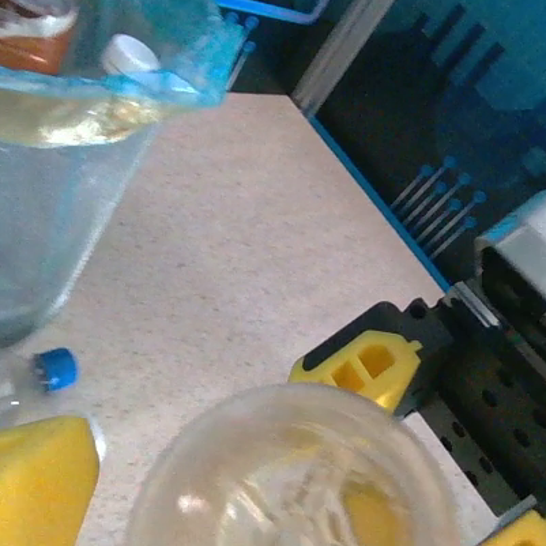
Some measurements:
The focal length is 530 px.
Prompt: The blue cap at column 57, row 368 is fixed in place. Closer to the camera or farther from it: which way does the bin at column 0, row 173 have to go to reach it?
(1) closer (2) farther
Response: 2

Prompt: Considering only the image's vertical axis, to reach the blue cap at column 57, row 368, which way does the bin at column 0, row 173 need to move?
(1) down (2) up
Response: 1

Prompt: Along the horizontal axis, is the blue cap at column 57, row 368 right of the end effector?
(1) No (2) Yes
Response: 1

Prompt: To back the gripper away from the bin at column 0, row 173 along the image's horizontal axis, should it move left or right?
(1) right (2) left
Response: 1

